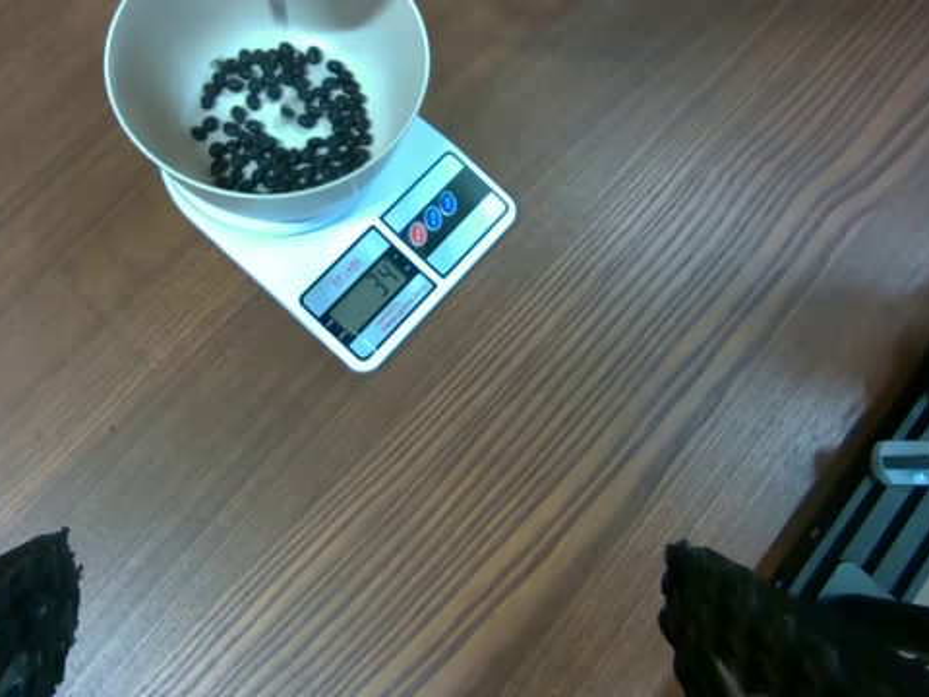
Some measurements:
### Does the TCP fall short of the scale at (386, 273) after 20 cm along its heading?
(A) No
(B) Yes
(B) Yes

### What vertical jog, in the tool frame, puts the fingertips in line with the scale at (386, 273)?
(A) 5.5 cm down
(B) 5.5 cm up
(A) 5.5 cm down

